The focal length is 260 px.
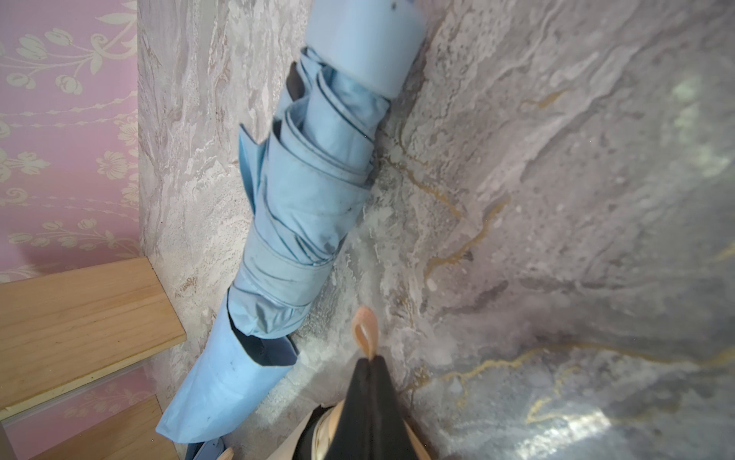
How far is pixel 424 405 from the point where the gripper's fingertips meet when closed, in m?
0.050

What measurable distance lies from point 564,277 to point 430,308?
0.168ft

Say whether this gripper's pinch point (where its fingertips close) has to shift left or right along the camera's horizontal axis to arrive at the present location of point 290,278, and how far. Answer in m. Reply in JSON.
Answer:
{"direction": "left", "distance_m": 0.037}

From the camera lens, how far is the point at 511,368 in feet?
0.317

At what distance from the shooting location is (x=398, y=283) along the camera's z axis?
0.124 meters

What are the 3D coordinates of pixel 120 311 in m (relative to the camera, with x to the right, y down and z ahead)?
(-0.360, 0.116, 0.374)

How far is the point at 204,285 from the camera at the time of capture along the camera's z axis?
30.0 cm

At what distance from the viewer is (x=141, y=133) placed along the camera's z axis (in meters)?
0.382

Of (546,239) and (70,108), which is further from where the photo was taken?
(70,108)

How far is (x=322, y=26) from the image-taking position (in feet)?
0.283

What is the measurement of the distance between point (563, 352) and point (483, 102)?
8.3 cm

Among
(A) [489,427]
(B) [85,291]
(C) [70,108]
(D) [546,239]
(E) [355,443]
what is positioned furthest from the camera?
(B) [85,291]

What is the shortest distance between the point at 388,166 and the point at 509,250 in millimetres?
59

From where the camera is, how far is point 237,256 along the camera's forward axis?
232 millimetres

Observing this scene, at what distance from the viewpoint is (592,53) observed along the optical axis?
71 mm

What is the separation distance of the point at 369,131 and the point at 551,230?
0.224 feet

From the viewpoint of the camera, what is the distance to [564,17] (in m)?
0.074

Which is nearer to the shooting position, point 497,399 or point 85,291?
point 497,399

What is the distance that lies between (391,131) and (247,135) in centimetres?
6.1

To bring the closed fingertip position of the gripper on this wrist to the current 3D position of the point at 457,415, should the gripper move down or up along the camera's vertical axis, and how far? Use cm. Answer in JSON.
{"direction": "down", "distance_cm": 2.8}

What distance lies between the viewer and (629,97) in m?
0.068

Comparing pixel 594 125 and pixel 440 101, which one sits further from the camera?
pixel 440 101

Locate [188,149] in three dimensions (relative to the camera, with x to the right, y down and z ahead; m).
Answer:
(-0.188, -0.075, 0.271)

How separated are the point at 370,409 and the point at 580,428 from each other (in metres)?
0.073

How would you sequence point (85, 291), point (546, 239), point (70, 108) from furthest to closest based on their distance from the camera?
point (85, 291)
point (70, 108)
point (546, 239)

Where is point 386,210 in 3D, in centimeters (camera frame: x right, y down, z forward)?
(0.9, -0.7, 12.3)

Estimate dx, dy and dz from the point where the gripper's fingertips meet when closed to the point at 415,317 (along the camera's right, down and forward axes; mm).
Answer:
(22, -11, 25)
